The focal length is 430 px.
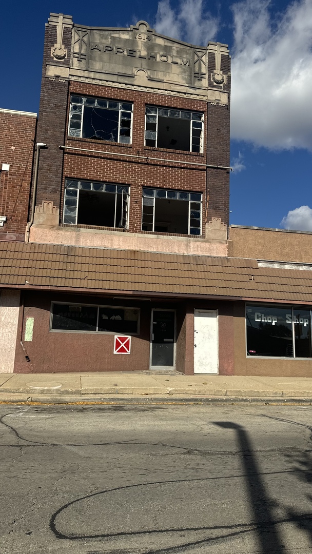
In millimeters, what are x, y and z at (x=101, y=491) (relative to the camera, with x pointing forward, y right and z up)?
(4656, -589, -2335)

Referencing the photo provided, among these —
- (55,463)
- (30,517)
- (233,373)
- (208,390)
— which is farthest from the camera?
(233,373)

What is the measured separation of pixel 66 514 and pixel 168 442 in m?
2.79

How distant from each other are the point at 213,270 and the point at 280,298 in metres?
2.55

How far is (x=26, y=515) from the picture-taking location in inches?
159

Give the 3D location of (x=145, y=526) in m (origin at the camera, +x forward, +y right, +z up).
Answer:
(3.92, -0.09, -2.28)

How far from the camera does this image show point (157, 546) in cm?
360

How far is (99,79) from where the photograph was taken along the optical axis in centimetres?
1670

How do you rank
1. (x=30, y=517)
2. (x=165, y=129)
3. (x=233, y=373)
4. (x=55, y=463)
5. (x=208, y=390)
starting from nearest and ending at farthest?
1. (x=30, y=517)
2. (x=55, y=463)
3. (x=208, y=390)
4. (x=233, y=373)
5. (x=165, y=129)

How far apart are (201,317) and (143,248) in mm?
3285

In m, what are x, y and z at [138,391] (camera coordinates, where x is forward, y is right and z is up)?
(11.02, -0.46, -2.95)

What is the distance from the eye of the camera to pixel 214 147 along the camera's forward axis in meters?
17.3

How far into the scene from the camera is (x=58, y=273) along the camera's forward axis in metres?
13.8

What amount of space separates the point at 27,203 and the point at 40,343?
4.99 meters

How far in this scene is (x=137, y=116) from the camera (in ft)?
55.4

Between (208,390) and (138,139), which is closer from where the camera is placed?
(208,390)

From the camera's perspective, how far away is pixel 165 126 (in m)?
17.6

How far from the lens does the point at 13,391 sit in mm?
10484

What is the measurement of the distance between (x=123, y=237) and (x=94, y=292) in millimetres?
2676

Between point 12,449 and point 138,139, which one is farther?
point 138,139

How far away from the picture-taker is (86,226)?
15.6m

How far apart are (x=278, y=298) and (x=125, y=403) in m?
7.56
